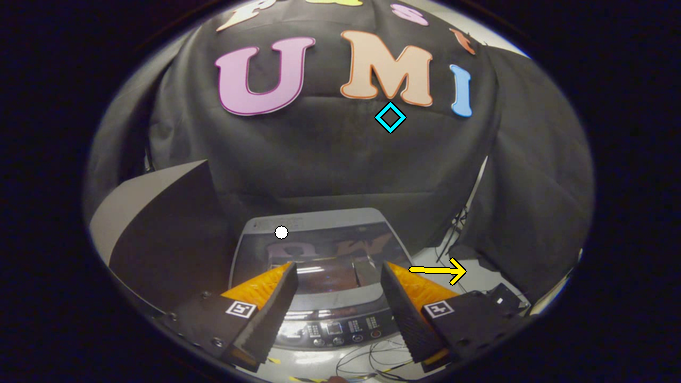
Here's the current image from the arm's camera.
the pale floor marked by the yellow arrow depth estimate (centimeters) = 93
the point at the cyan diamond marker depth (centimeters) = 46
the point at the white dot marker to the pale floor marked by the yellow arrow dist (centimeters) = 124
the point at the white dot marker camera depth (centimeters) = 38
